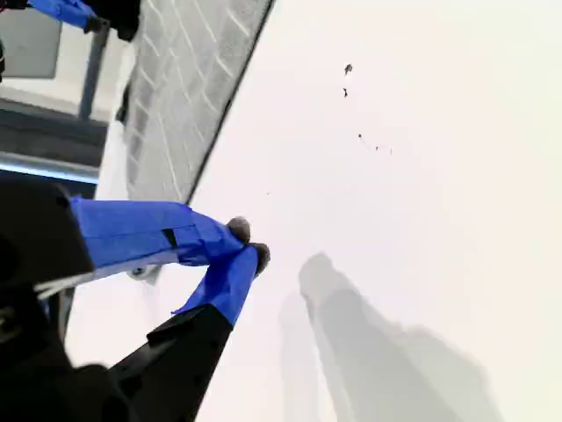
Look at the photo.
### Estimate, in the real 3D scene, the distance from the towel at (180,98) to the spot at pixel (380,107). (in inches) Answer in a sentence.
Measured in 3D, the distance from the towel at (180,98) to the spot at pixel (380,107) is 8.9 in.

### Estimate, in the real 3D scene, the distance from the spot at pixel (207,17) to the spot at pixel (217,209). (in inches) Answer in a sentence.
Measured in 3D, the distance from the spot at pixel (207,17) to the spot at pixel (217,209) is 5.6 in.

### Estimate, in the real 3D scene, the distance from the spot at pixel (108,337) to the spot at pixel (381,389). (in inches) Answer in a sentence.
Measured in 3D, the distance from the spot at pixel (108,337) to the spot at pixel (381,389) is 16.7 in.

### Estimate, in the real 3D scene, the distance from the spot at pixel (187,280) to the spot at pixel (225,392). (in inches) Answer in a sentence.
Measured in 3D, the distance from the spot at pixel (187,280) to the spot at pixel (225,392) is 3.4 in.

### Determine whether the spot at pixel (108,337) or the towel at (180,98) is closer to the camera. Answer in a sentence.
Between the spot at pixel (108,337) and the towel at (180,98), the one closer to the camera is the towel at (180,98).

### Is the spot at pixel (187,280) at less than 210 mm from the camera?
No

